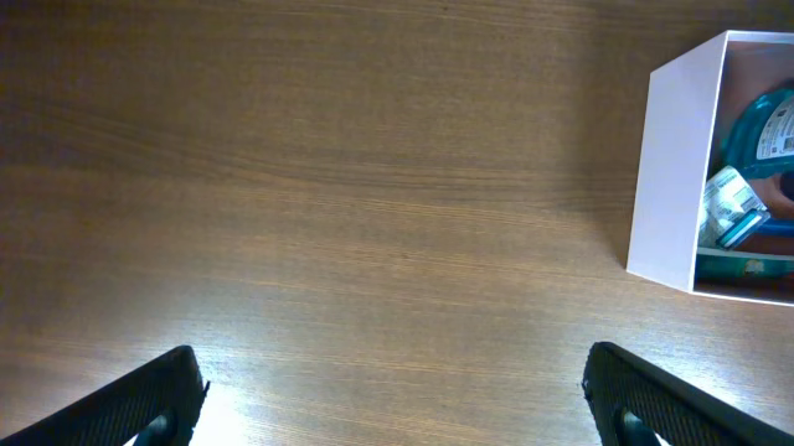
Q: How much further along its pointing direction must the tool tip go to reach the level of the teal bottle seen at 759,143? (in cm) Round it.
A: Roughly 26 centimeters
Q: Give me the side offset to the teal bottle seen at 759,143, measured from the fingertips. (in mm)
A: Right: 302 millimeters
